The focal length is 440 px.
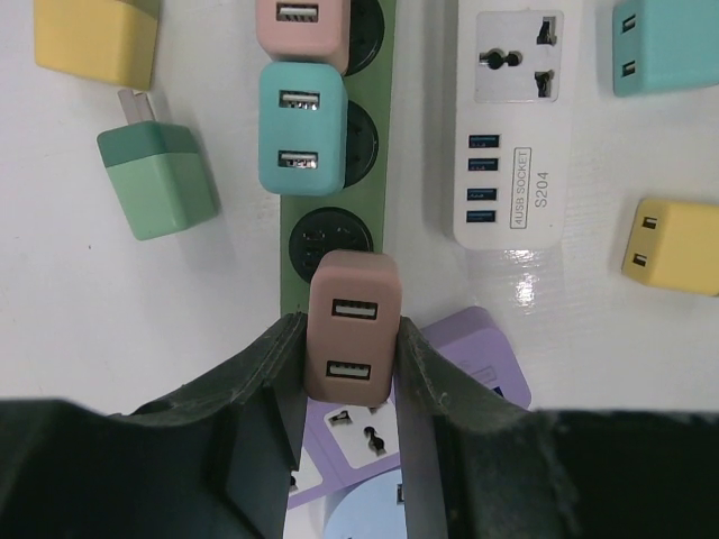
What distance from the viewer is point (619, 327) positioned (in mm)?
230

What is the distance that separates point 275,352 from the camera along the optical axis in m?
0.106

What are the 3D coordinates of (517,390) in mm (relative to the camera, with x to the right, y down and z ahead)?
(72, 55, 206)

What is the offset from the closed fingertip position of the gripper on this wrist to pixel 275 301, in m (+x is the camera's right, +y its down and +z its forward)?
(-0.041, -0.002, 0.079)

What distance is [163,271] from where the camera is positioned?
0.225 metres

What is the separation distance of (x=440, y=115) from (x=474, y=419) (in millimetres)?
170

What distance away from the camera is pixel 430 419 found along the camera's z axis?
6.3 cm

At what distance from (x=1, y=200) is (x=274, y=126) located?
0.175 metres

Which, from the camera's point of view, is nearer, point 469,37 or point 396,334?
point 396,334

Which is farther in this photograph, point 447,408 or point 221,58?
point 221,58

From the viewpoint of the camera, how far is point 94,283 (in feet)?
0.745

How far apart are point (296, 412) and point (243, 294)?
115mm

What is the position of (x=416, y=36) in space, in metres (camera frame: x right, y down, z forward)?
(0.023, -0.107, 0.197)

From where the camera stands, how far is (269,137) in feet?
0.445

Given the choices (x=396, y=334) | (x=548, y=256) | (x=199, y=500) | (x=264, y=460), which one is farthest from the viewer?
(x=548, y=256)

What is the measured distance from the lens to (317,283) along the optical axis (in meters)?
0.120

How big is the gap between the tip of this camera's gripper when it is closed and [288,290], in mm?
56

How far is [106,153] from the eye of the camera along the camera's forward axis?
17.2 cm

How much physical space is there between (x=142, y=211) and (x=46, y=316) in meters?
0.107

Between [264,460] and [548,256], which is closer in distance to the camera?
[264,460]

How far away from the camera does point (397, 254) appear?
0.222 meters

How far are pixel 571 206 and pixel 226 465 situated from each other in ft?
0.664

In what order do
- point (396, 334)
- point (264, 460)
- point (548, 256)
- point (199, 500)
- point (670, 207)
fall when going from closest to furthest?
point (199, 500) < point (264, 460) < point (396, 334) < point (670, 207) < point (548, 256)

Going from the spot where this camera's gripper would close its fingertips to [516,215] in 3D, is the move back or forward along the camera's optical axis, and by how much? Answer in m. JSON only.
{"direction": "forward", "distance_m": 0.037}

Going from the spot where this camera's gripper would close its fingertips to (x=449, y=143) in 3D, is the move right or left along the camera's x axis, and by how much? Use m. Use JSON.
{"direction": "right", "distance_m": 0.042}

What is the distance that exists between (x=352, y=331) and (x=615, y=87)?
175mm

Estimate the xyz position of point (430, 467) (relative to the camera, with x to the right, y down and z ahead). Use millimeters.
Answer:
(10, 28, 63)
